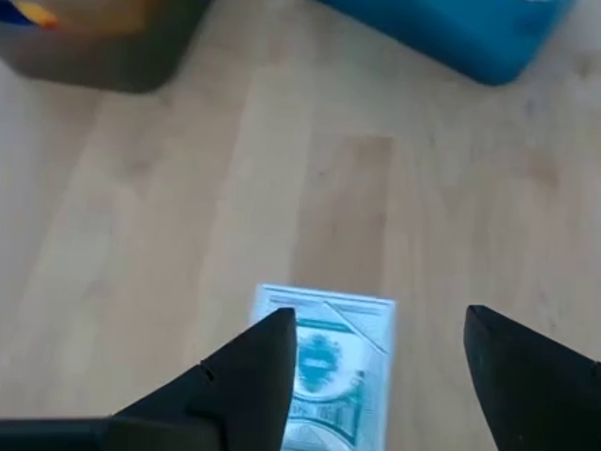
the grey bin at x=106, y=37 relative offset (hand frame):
left by 137 mm; up by 78 mm; forward by 170 mm
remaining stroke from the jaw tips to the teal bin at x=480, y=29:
169 mm
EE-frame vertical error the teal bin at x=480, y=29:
up by 82 mm
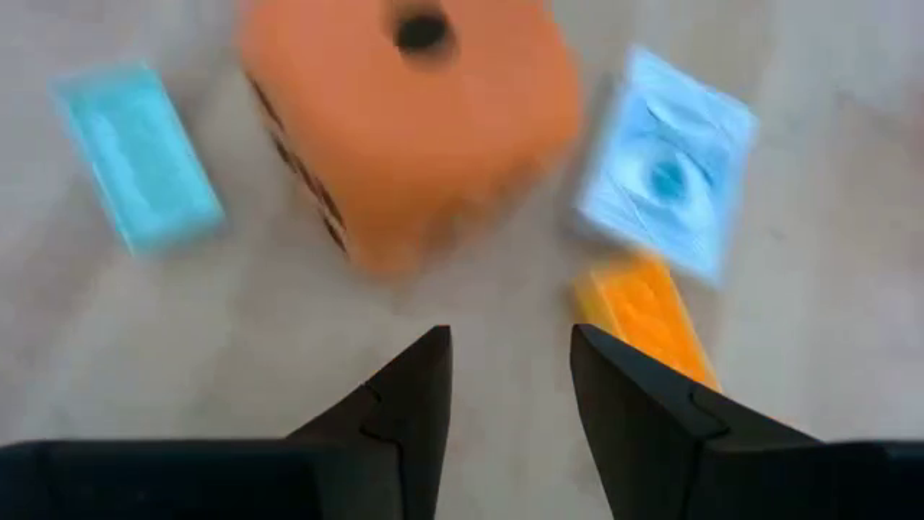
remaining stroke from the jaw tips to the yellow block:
65 mm
